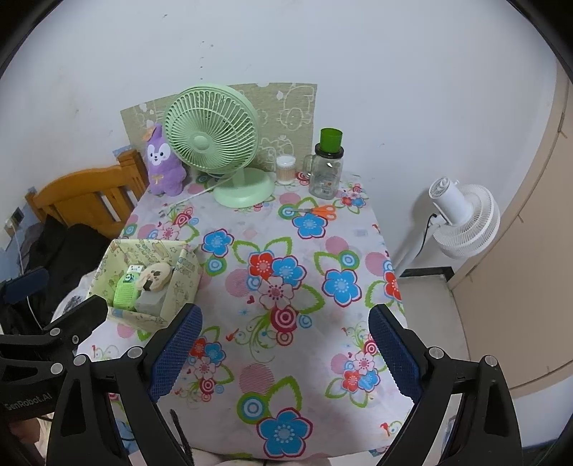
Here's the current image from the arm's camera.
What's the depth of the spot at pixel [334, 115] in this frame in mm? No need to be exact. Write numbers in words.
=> five hundred twenty-seven millimetres
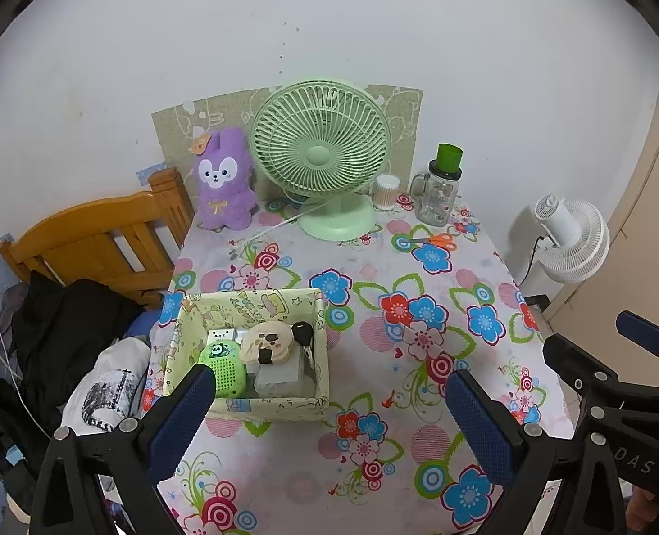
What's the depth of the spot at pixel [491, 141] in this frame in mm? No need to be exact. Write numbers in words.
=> five hundred eighty-eight millimetres
